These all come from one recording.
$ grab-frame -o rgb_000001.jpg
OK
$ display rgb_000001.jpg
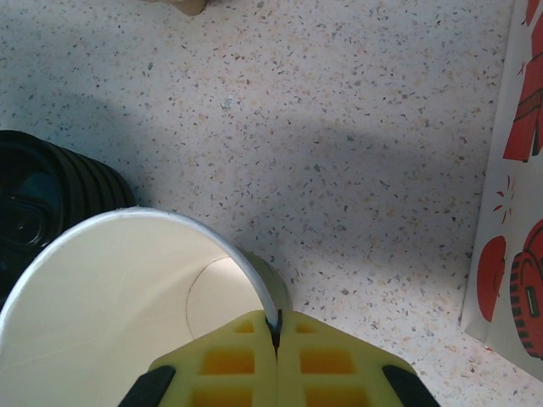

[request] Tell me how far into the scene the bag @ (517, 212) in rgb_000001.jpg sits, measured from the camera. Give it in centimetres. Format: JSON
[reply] {"answer_cm": 14.5}
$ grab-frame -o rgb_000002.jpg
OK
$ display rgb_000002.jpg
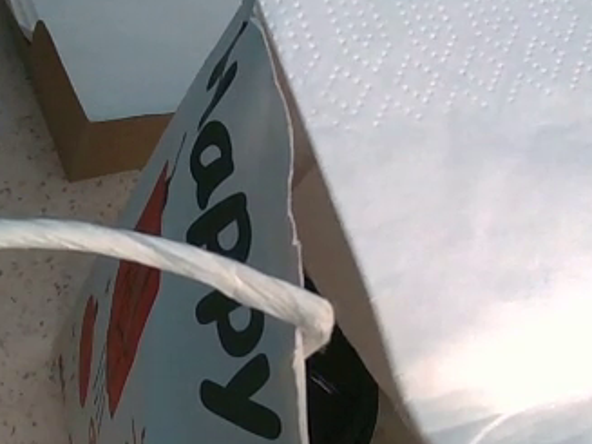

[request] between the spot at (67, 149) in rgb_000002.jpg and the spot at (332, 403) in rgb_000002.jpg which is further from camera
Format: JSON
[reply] {"answer": "spot at (67, 149) in rgb_000002.jpg"}
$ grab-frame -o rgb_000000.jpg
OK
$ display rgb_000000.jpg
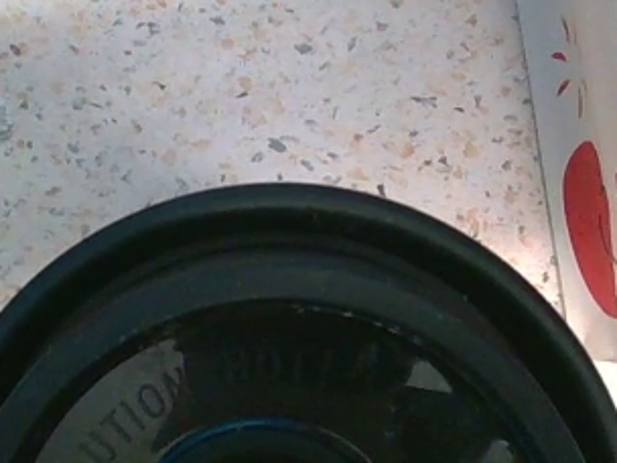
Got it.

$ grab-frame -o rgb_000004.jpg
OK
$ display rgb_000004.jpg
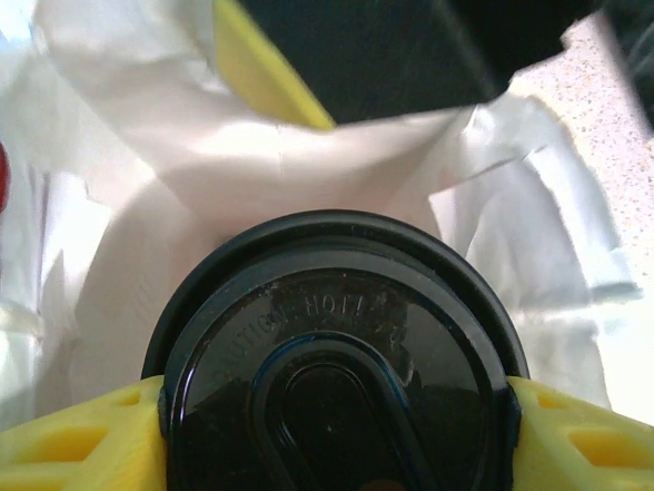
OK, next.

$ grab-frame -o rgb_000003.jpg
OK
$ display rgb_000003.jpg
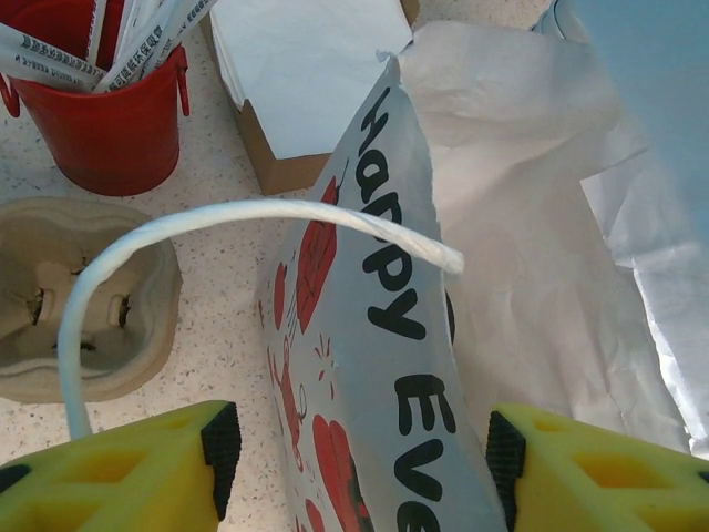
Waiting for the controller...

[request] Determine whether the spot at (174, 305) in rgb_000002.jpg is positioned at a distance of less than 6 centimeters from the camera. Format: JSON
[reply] {"answer": false}
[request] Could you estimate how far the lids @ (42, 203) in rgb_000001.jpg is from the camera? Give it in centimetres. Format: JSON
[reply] {"answer_cm": 18.3}
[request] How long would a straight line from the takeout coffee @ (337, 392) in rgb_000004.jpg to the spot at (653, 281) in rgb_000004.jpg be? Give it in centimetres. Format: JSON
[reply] {"answer_cm": 42.2}
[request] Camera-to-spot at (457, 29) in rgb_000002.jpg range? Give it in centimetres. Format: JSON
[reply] {"answer_cm": 10.5}
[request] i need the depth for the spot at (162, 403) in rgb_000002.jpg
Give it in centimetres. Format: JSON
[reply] {"answer_cm": 13.8}
